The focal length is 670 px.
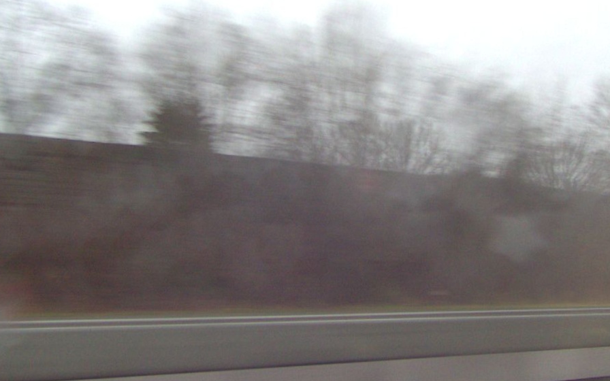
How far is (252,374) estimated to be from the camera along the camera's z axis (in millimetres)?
2591

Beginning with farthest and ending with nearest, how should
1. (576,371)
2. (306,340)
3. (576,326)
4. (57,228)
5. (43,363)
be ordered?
(57,228)
(576,371)
(576,326)
(306,340)
(43,363)

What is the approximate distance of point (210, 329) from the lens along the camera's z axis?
2531mm

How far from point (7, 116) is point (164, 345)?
24959 millimetres

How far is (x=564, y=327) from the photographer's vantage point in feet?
11.6

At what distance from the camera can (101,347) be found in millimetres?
2351

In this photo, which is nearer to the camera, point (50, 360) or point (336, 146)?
point (50, 360)

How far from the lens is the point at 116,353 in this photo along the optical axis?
234cm

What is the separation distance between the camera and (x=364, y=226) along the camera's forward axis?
22551mm

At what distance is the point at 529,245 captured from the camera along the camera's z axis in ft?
98.9

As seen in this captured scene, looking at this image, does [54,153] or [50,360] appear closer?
[50,360]

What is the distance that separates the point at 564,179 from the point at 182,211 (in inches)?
698

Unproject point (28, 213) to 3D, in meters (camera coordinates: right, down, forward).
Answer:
(-8.26, 0.68, 20.17)

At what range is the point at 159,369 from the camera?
96.4 inches

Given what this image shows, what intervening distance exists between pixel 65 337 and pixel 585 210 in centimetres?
3863

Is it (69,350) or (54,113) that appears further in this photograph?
(54,113)

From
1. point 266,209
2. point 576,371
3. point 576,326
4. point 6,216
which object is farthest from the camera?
point 266,209

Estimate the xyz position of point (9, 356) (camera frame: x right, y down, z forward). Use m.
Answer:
(-0.98, 0.53, 2.20)

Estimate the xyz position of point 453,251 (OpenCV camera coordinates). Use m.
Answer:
(5.51, 2.18, 24.70)

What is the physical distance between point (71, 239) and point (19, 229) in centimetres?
161

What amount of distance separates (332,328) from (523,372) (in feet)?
5.51

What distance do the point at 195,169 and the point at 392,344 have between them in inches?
857

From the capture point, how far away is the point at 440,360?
3.23 meters
